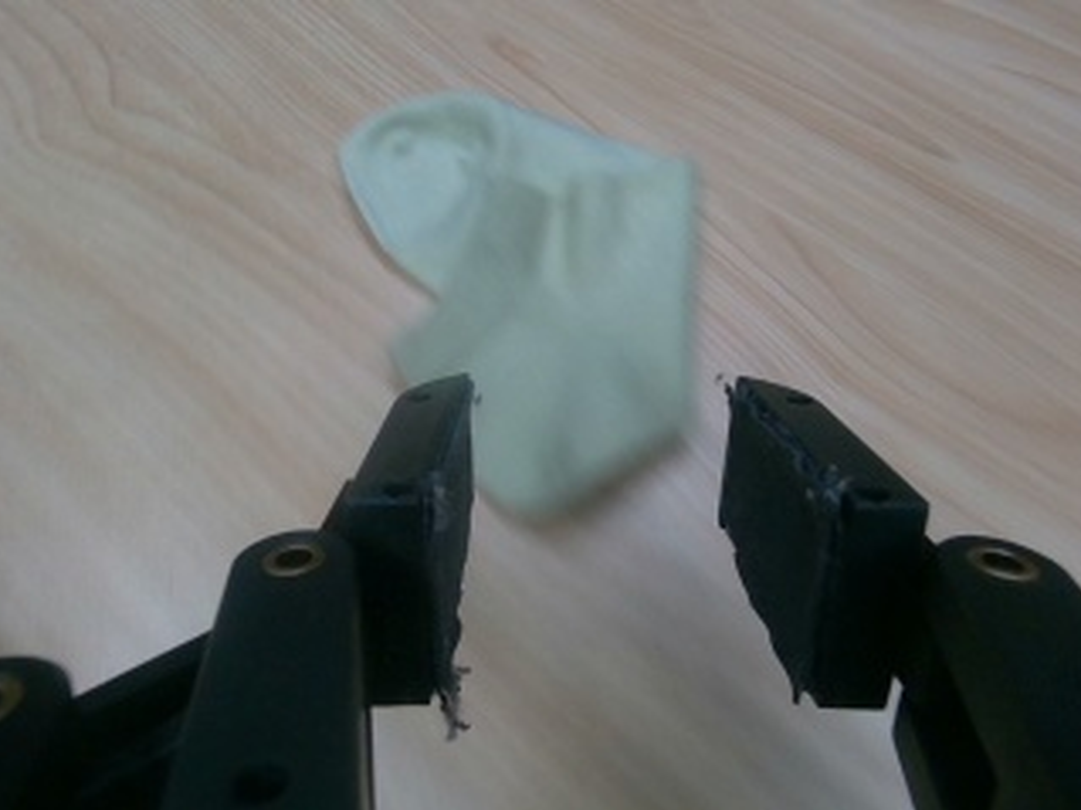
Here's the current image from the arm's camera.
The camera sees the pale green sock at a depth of 21.6 cm.
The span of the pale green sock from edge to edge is 8.2 cm.
